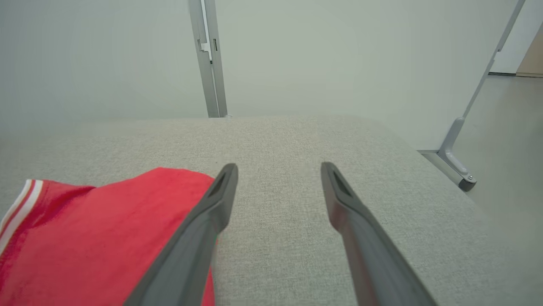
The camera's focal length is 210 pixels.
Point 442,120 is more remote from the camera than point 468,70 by 12.8 centimeters.
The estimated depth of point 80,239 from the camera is 19.7 centimeters.
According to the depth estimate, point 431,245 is 23.0 centimeters from the camera.
